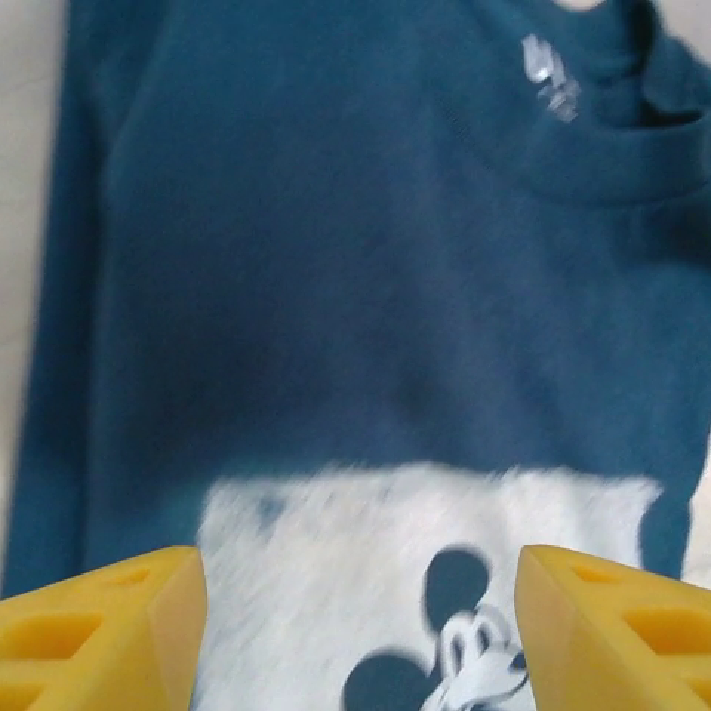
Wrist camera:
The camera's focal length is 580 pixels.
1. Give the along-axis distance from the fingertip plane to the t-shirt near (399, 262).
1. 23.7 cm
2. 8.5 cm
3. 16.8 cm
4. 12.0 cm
2
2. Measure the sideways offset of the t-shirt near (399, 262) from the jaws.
Right: 1.1 cm.
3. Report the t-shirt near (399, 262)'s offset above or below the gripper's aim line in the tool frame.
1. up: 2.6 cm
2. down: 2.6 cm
1
